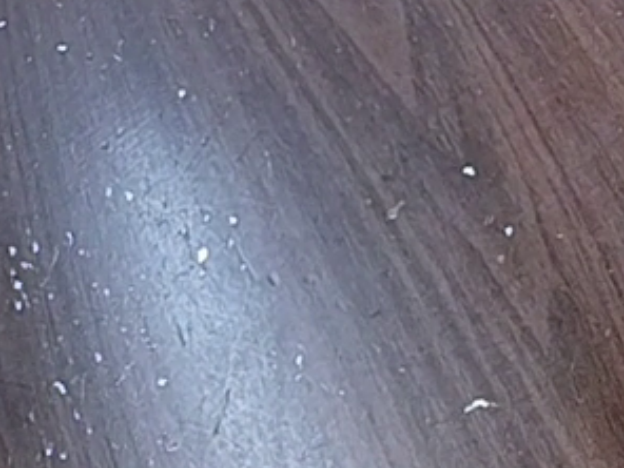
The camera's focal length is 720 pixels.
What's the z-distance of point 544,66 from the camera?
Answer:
Around 8.0 in.
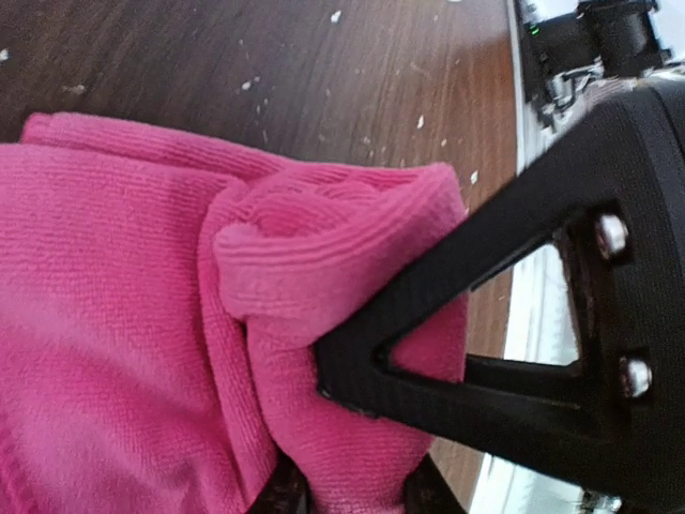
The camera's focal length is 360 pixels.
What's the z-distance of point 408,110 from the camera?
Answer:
Around 6.2 in.
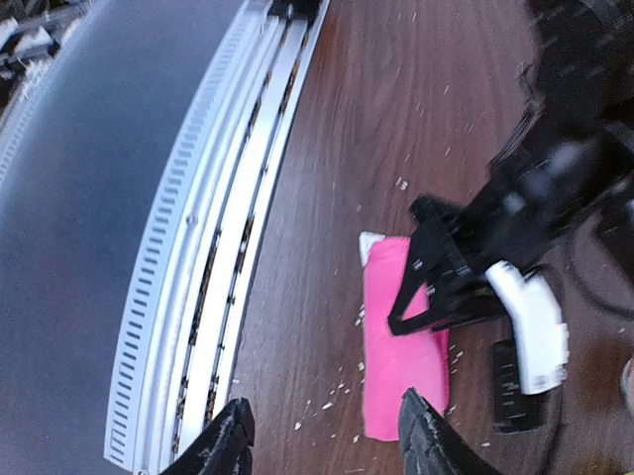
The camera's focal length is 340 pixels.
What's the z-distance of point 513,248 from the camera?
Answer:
Around 6.5 in.
